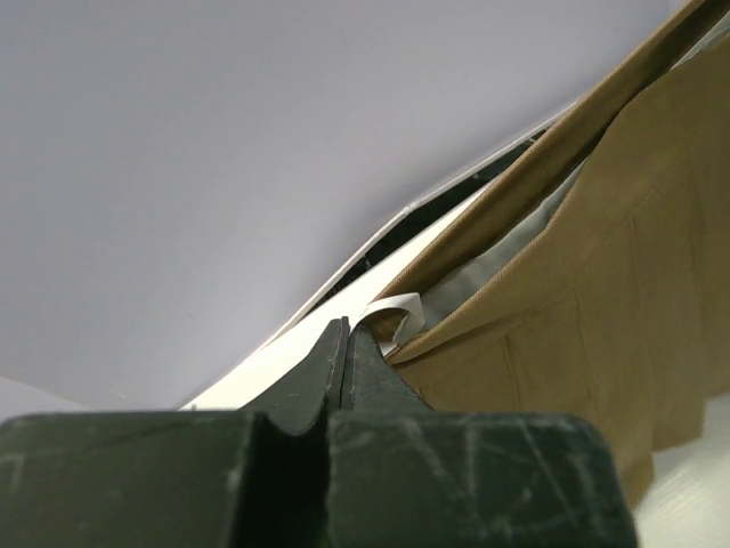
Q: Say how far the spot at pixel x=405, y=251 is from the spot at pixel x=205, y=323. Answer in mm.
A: 362 mm.
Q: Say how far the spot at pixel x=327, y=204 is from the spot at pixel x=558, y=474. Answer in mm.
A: 728 mm.
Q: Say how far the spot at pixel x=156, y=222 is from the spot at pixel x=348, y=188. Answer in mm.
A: 300 mm.
